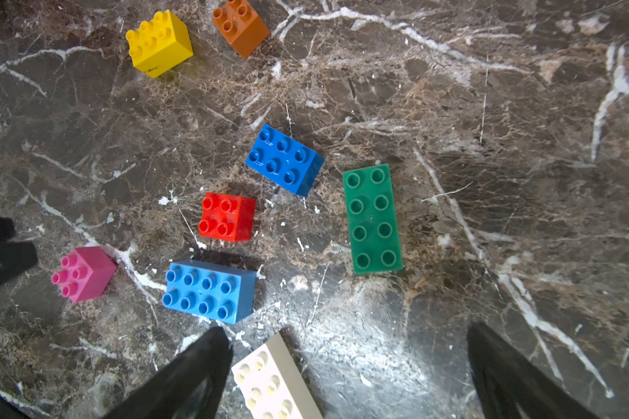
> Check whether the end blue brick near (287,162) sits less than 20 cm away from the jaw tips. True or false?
true
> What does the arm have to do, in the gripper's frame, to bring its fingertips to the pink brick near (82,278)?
left: 22.7 cm, down: 6.1 cm and forward: 9.4 cm
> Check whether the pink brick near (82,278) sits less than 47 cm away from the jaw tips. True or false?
true
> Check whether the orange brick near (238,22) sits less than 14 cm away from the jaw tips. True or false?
false
